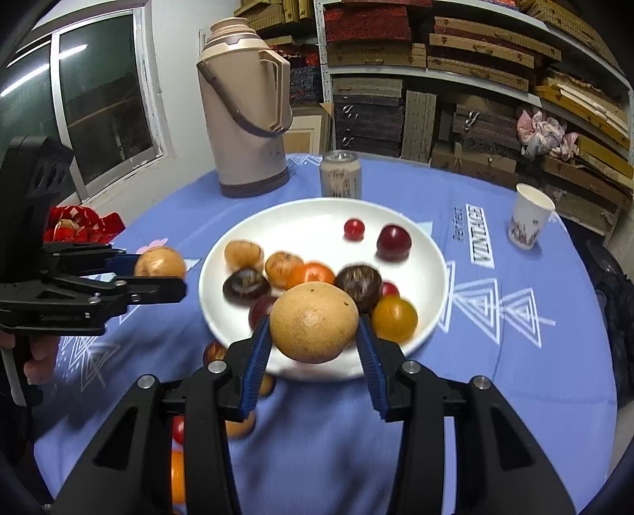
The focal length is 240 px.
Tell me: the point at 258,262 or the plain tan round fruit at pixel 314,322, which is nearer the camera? the plain tan round fruit at pixel 314,322
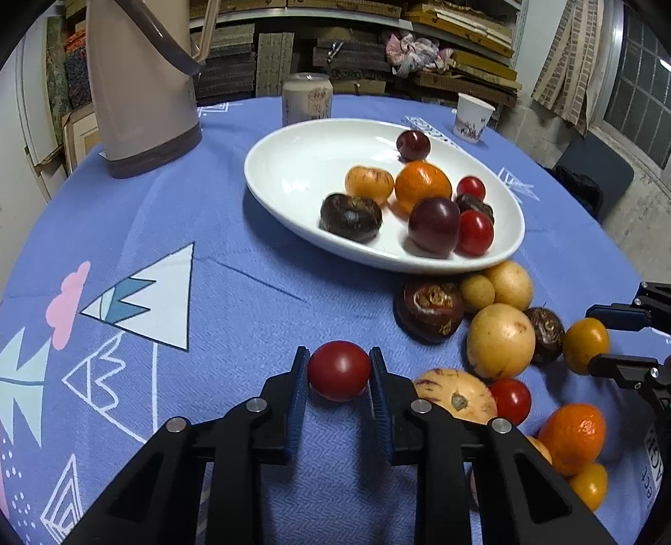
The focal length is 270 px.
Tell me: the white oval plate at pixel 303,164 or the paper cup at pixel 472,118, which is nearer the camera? the white oval plate
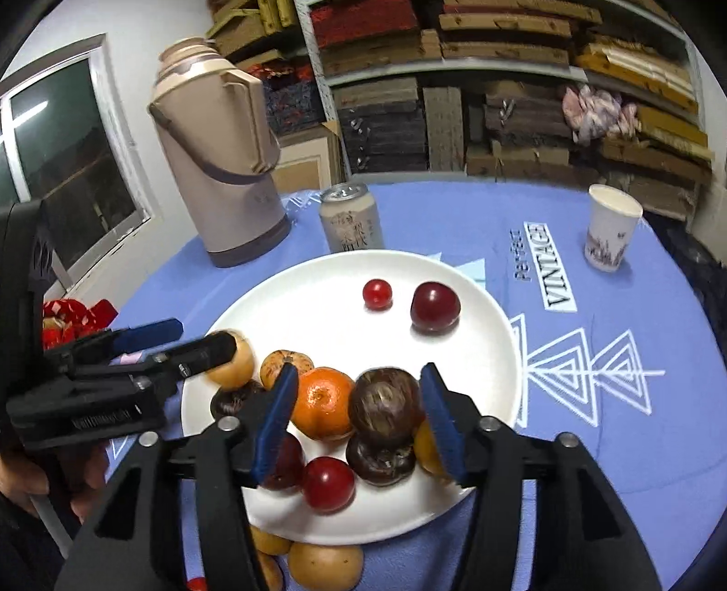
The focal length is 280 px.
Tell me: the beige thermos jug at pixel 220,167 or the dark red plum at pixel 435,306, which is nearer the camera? the dark red plum
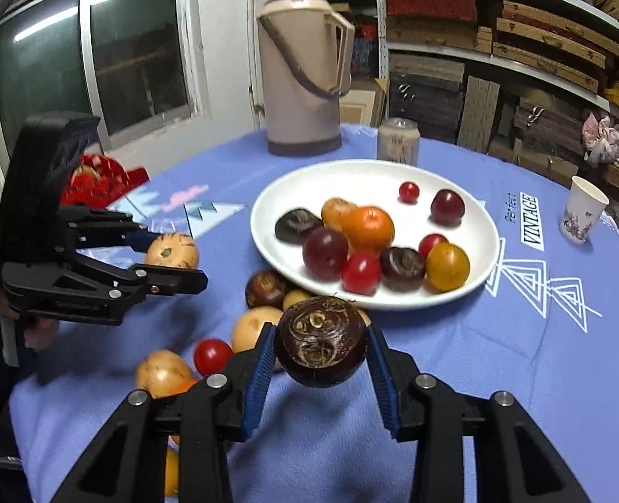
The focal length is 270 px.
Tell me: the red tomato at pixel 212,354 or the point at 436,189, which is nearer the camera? the red tomato at pixel 212,354
